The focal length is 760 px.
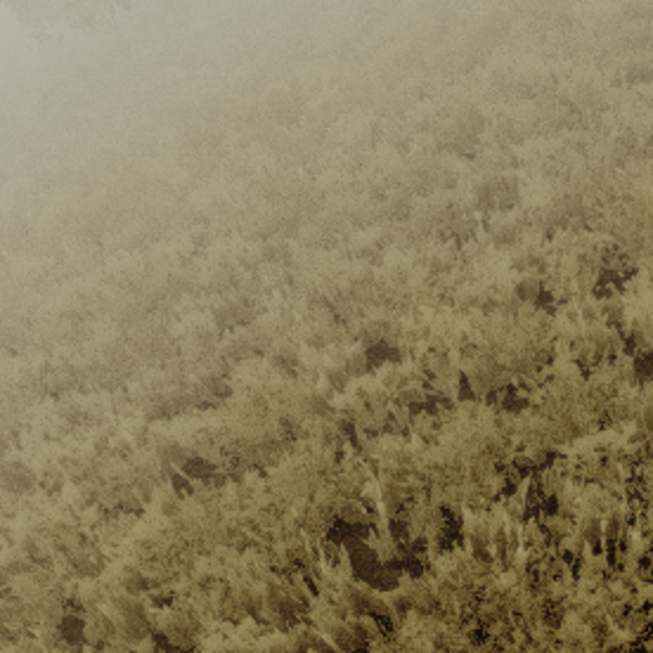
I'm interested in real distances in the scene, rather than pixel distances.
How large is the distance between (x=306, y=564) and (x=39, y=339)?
15.0ft

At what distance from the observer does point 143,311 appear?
7439 millimetres

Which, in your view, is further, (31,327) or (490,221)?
(31,327)

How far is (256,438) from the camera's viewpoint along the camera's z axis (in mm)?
5052

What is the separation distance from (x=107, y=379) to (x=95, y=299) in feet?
3.83

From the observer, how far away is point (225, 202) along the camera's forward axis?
8627mm

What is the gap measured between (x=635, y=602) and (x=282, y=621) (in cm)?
181

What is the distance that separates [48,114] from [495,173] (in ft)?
45.7

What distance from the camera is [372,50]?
40.6 feet

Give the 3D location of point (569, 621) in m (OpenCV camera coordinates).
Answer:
(0.95, 1.16, 2.82)

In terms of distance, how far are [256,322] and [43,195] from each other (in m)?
7.47

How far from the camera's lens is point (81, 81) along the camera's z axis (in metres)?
19.7

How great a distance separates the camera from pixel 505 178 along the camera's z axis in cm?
746

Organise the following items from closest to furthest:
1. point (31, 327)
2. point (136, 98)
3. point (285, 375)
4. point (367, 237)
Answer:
point (285, 375) < point (367, 237) < point (31, 327) < point (136, 98)

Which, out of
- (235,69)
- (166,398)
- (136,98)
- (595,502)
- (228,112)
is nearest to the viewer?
(595,502)

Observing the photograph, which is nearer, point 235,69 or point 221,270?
point 221,270

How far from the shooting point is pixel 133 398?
614cm

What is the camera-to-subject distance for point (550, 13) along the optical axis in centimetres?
1023

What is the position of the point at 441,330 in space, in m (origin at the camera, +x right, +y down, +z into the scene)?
(0.74, 0.04, 4.81)

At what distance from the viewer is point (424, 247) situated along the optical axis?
635 cm

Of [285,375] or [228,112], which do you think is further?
[228,112]

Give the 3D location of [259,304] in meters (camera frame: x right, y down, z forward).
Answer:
(-0.61, -0.17, 7.04)
